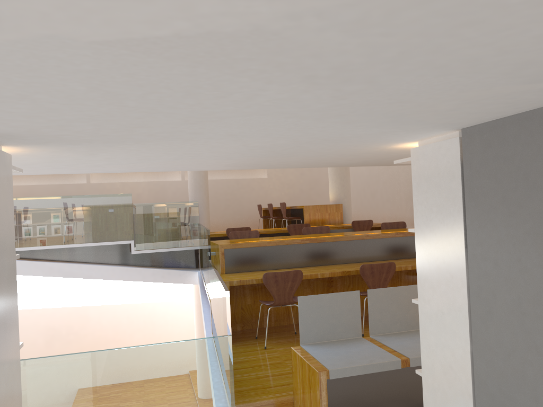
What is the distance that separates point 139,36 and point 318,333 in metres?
2.82

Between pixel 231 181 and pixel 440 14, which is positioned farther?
pixel 231 181

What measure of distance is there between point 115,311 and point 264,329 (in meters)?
7.29

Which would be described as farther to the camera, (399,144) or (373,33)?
(399,144)

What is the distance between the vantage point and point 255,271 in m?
5.10

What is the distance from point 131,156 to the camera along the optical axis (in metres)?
2.15

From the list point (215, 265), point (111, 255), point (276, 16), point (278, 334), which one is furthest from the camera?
point (111, 255)

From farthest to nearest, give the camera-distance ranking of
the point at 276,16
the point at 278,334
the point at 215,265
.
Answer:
1. the point at 215,265
2. the point at 278,334
3. the point at 276,16

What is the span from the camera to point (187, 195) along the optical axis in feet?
38.2

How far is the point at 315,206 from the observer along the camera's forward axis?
864 cm

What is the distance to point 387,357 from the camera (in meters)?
2.84

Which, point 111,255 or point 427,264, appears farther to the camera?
point 111,255

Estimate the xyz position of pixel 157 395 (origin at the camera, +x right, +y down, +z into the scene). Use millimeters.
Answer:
(-690, 1158, 2841)

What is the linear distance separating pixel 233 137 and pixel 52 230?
6.47m

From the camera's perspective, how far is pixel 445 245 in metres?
1.93

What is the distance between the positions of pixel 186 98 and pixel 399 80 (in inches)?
19.3

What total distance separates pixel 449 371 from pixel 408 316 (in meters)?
1.50

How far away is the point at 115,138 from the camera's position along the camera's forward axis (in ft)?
5.38

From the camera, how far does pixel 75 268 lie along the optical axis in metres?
7.36

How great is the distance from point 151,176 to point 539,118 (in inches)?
429

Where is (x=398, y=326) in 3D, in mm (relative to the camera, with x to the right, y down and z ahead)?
(914, 884, 3386)

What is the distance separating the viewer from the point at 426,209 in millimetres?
2045

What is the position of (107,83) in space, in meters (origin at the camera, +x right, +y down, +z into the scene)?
(-0.33, -0.24, 0.95)
